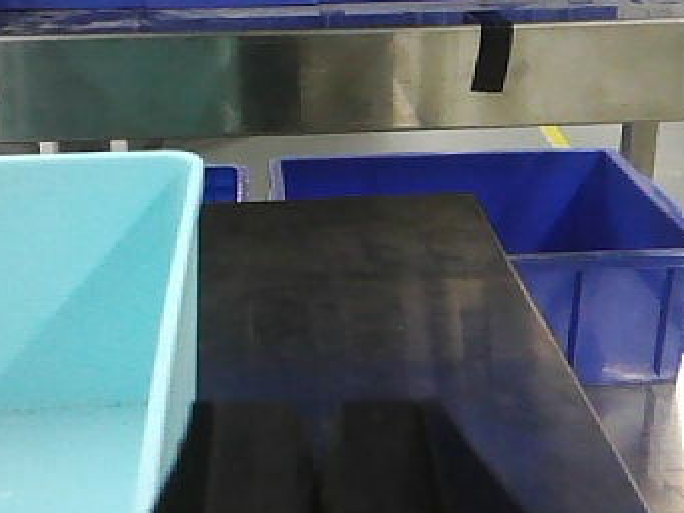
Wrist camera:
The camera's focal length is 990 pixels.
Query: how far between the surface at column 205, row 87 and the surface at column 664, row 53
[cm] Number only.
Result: 25.0
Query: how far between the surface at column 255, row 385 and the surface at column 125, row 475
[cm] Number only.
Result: 7.1
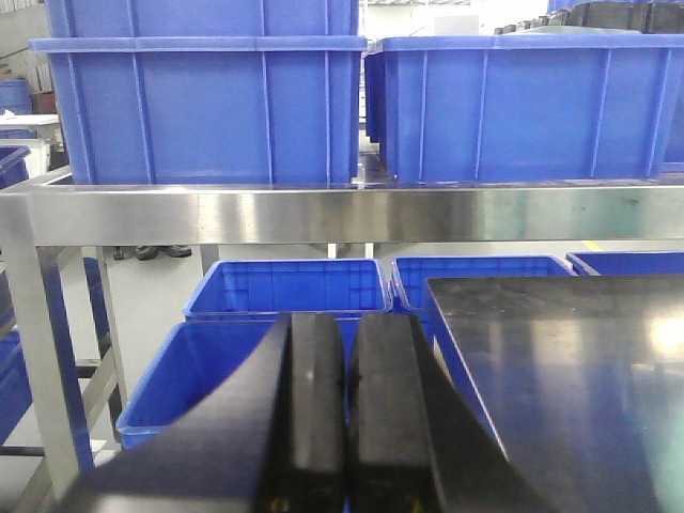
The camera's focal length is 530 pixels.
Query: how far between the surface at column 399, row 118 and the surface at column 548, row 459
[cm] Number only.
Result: 38.4
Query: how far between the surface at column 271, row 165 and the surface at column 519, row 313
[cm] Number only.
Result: 30.5
